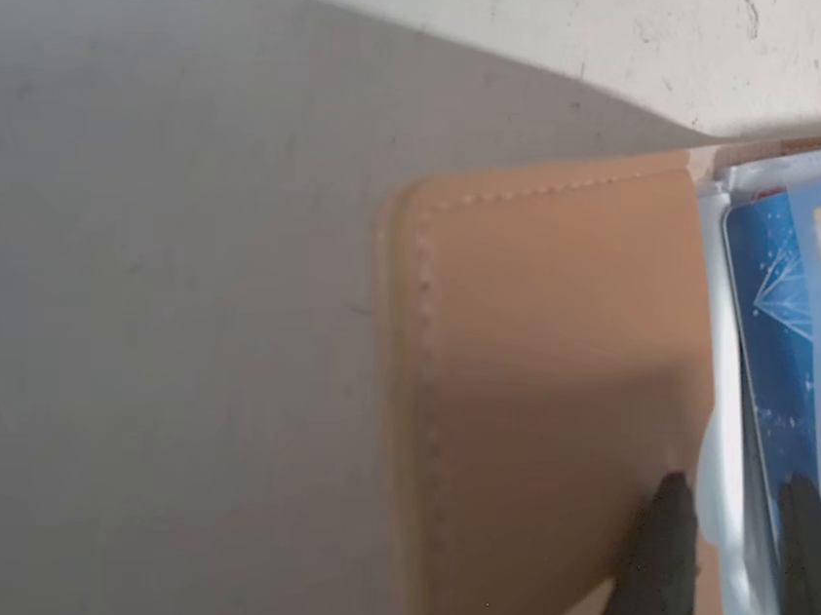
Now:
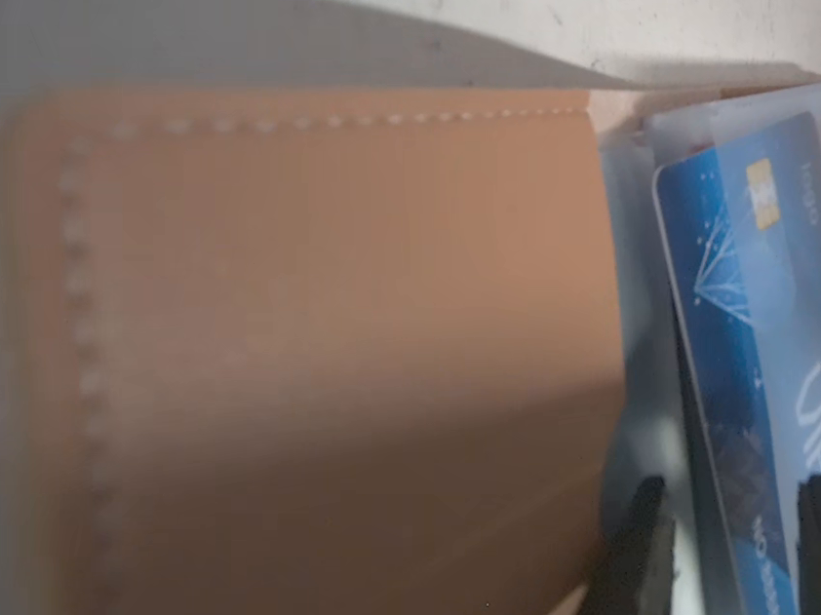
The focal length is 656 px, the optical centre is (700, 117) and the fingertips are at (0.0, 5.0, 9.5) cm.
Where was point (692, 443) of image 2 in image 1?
[745, 433]
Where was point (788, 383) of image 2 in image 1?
out of view
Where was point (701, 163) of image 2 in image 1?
[770, 205]
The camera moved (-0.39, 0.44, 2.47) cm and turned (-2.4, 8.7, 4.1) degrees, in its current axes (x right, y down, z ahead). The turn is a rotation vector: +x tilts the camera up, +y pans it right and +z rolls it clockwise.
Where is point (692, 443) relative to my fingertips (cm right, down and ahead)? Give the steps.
In image 1: (745, 433)
Lens distortion: small, but non-square pixels can throw off triangulation
Estimated depth ≈ 12.1 cm
Right of the camera ≈ -0.2 cm
Down from the camera ≈ 5.6 cm
Offset = (right, down, depth) − fingertips = (-0.2, 5.6, 12.1) − (0.0, 5.0, 9.5) = (-0.2, 0.6, 2.6) cm
Between the fingers? no
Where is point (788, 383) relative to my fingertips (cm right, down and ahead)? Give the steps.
In image 1: out of view, so can't triangulate
Estimated depth ≈ 12.5 cm
Right of the camera ≈ 1.6 cm
Down from the camera ≈ 4.7 cm
Offset = (right, down, depth) − fingertips = (1.6, 4.7, 12.5) − (0.0, 5.0, 9.5) = (1.6, -0.3, 3.0) cm
Between the fingers? no
